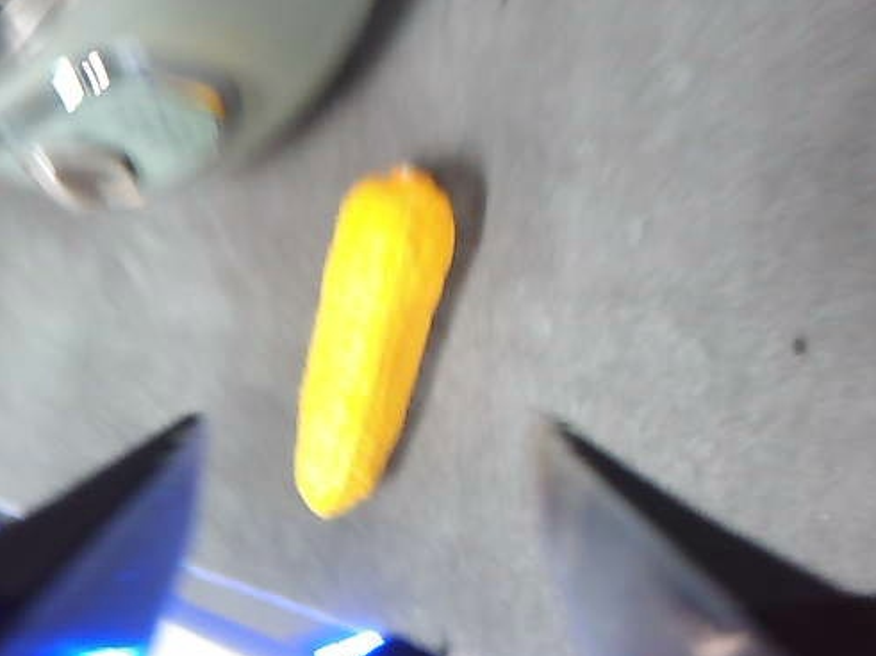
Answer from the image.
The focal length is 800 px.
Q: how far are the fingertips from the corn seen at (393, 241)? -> 167 mm
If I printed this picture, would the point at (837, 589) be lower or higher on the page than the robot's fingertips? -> lower
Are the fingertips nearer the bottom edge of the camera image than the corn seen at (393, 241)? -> yes
